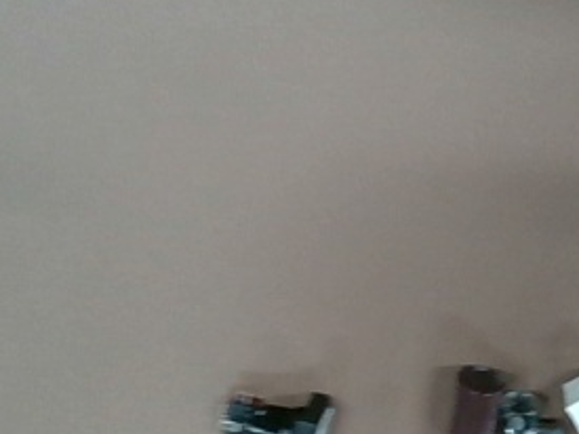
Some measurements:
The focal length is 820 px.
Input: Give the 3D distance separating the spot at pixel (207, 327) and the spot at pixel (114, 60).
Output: 15.9 cm
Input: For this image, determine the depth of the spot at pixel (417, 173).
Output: 44.2 cm
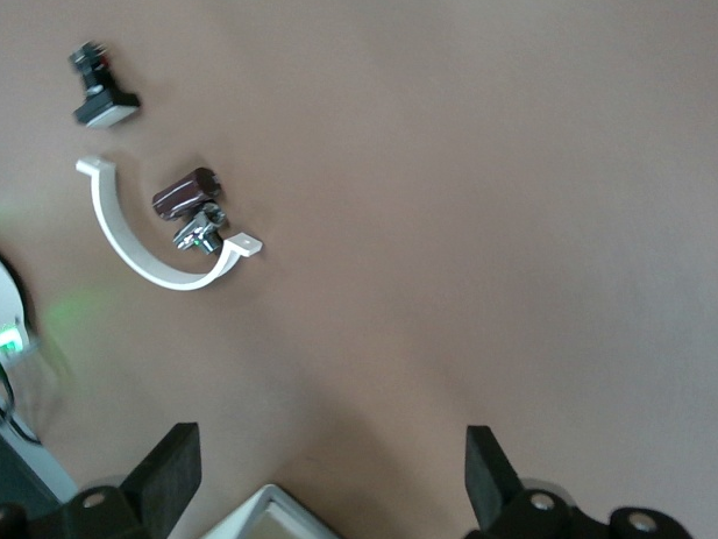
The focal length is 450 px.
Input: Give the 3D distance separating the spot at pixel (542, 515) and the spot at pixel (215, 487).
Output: 61.7 cm
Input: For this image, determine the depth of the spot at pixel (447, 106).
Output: 32.2 cm
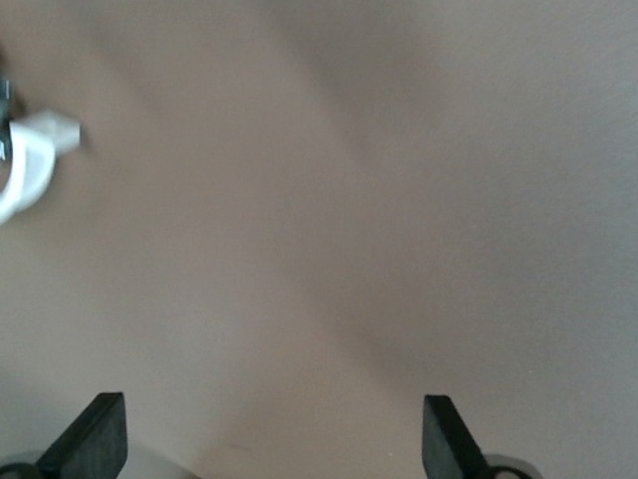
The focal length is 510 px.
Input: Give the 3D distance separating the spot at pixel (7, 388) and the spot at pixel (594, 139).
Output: 50.4 cm
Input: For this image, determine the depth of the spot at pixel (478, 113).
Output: 21.1 cm
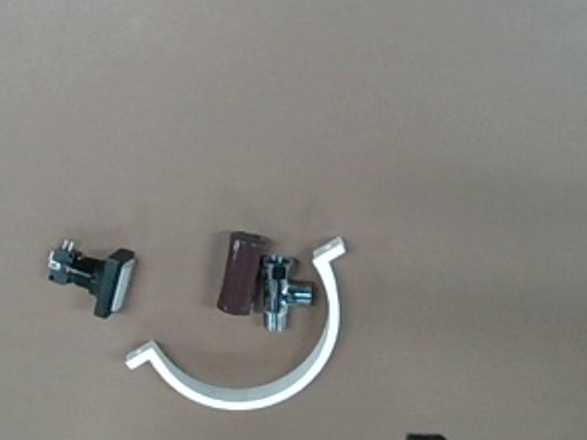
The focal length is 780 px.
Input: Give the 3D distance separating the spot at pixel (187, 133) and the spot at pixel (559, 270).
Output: 31.4 cm
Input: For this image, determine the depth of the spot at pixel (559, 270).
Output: 64.1 cm
